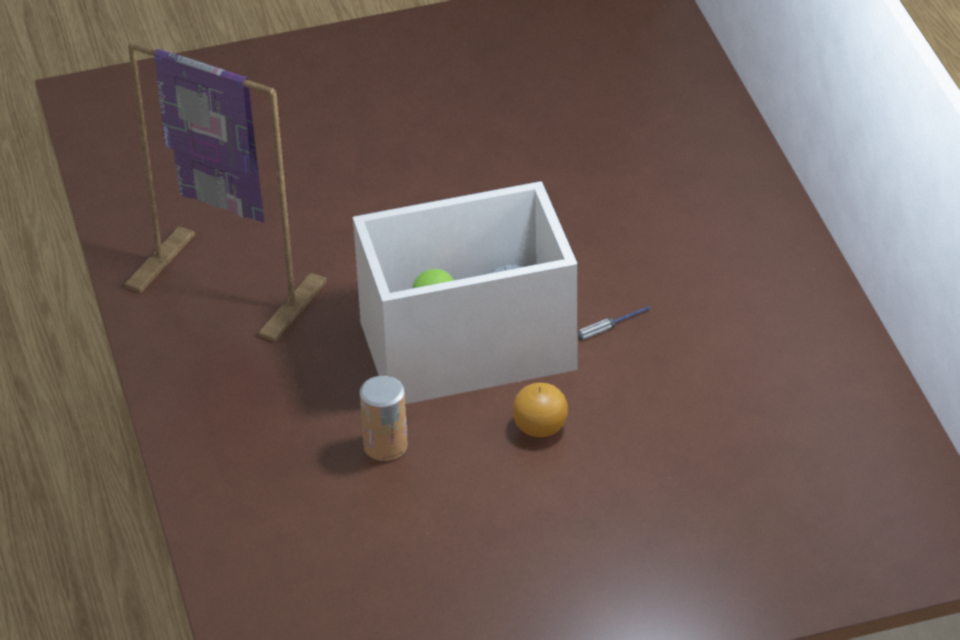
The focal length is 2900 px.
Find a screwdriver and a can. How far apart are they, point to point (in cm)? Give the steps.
Screwdriver: pixel (602, 326), depth: about 456.2 cm
Can: pixel (383, 418), depth: about 430.8 cm
Offset across the image: about 36.2 cm
Depth offset = 456.2 - 430.8 = 25.4 cm
Distance = sqrt(offset across the image^2 + depth offset^2) = sqrt(36.2^2 + 25.4^2) = 44.2 cm
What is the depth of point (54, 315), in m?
5.859
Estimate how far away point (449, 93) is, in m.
5.030
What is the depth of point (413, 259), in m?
4.525
